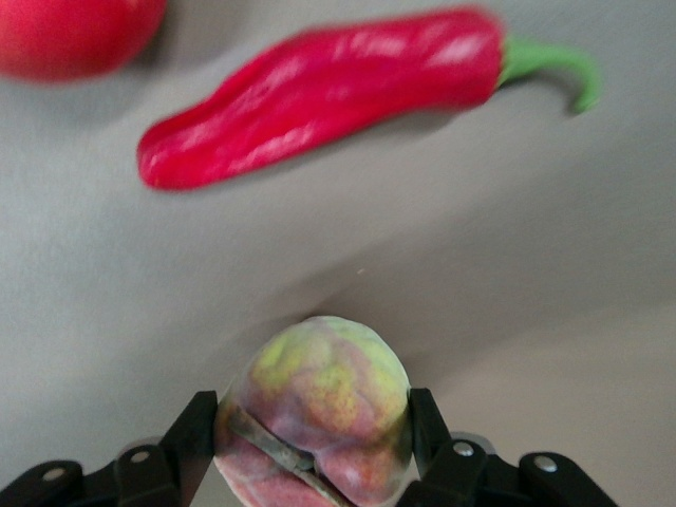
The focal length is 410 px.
Along the camera's viewing axis, the red fruit seen at (74, 33) is 4.2 in out.
The vector from the pinkish-orange fruit seen at (317, 412) to the chili seen at (327, 90) has a length of 3.9 in.
The Euclidean distance from the red fruit seen at (74, 33) to the spot at pixel (193, 254) measures 3.6 in.
The distance between the lens and the chili seen at (327, 90) is 4.9 in.
A string stretched from the spot at pixel (332, 329) to the spot at pixel (404, 90) would measure 3.3 in.
The image puts the pinkish-orange fruit seen at (317, 412) at a depth of 5.0 in.
